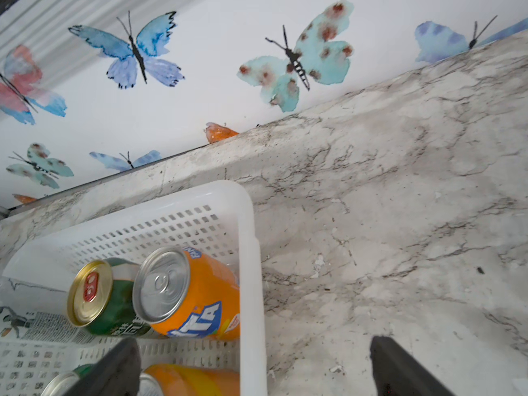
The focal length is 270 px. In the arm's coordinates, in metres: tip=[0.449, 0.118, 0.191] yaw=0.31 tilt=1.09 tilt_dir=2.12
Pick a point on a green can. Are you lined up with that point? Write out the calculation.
Green can: pixel (99, 304)
Going straight down, the gripper lands at: (336, 377)
Offset right in the picture ~ -0.164 m
Offset up in the picture ~ 0.044 m
Picture right, in the arm's axes = (cos(yaw), sin(yaw)) = (cos(0.31), sin(0.31)) = (0.952, 0.305)
Picture up, in the arm's axes = (-sin(yaw), cos(yaw)) = (-0.305, 0.952)
Move = offset right * picture right + offset up * picture up = -0.164 * (0.952, 0.305) + 0.044 * (-0.305, 0.952) = (-0.170, -0.008) m
Goal = tip + move = (0.449, 0.118) + (-0.170, -0.008) = (0.279, 0.110) m
Length of the move = sqrt((-0.170)**2 + (-0.008)**2) = 0.170 m
Lined up (within 0.02 m)? 0.170 >= 0.02, so no
